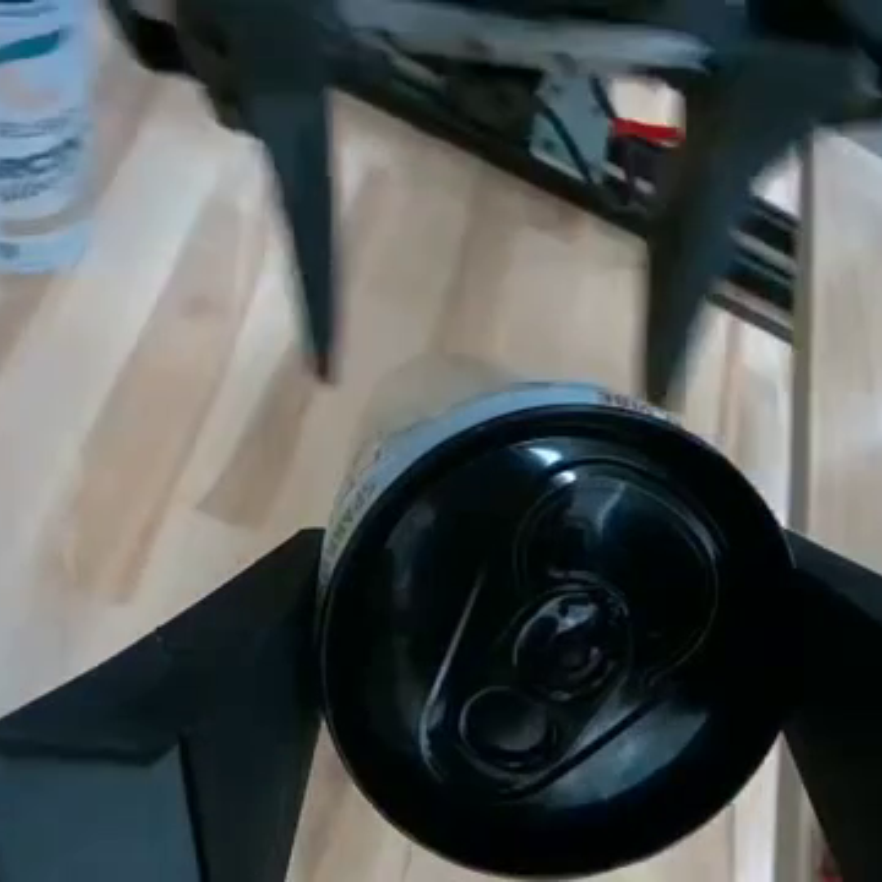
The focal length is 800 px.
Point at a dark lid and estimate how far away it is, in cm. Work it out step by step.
Pixel: (557, 623)
Edges: (322, 640), (785, 640)
Size in pixels = 785 − 322 = 463 px
Real size ≈ 5.3 cm
Depth = focal length × real size ÷ size in pixels = 800 × 5.3 ÷ 463 = 9.2 cm
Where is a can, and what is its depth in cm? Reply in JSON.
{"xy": [3, 74], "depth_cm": 26.1}
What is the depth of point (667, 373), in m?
0.170
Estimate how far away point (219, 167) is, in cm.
43.0
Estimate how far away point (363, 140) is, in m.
0.480
